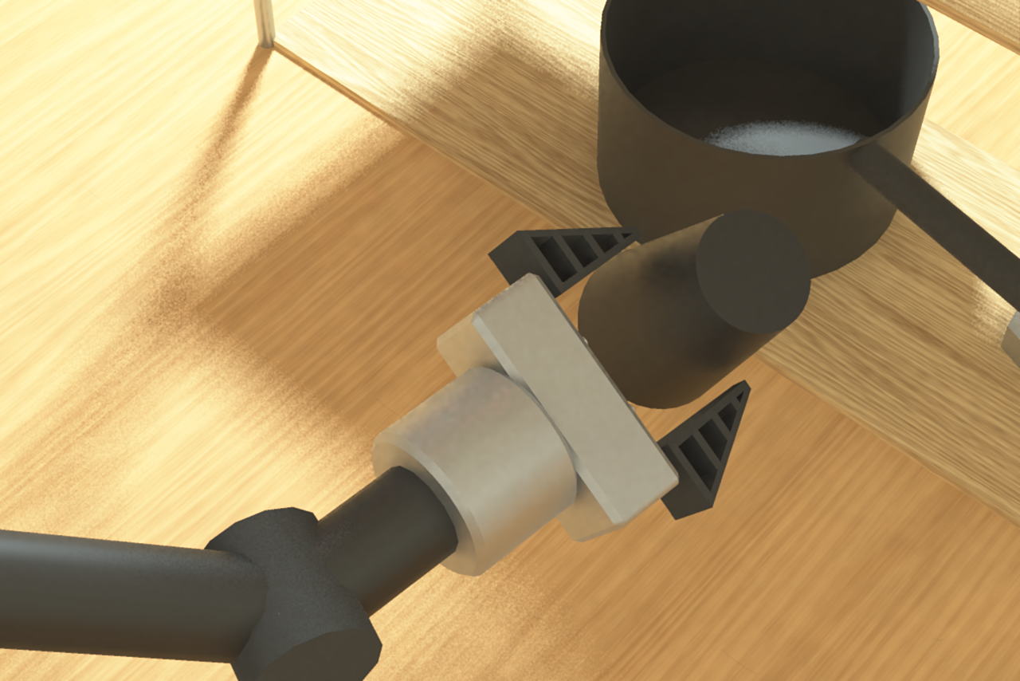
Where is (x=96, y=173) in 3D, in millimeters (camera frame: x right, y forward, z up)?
(-264, 1244, 106)

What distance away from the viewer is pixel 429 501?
2.494 feet

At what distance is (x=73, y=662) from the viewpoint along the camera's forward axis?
1.032 m

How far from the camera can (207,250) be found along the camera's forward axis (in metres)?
1.205

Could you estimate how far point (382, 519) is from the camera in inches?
29.64

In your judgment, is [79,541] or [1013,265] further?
[1013,265]

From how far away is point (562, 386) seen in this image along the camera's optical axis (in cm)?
78.7

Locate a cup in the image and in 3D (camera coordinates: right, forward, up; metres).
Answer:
[693,305], at (0.075, 0.801, 0.014)

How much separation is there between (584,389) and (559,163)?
472 millimetres

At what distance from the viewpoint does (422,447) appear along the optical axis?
0.757 meters

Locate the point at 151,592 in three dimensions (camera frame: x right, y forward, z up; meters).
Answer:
(-0.129, 0.701, -0.090)

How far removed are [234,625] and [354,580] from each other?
0.051 meters

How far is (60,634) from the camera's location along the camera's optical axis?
68.7cm

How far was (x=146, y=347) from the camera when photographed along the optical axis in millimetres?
1160

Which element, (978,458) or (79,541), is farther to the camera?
(978,458)

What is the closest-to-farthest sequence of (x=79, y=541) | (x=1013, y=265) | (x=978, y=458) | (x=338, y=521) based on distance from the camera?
(x=79, y=541) → (x=338, y=521) → (x=1013, y=265) → (x=978, y=458)

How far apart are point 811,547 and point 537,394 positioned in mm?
347

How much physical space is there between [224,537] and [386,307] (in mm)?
447
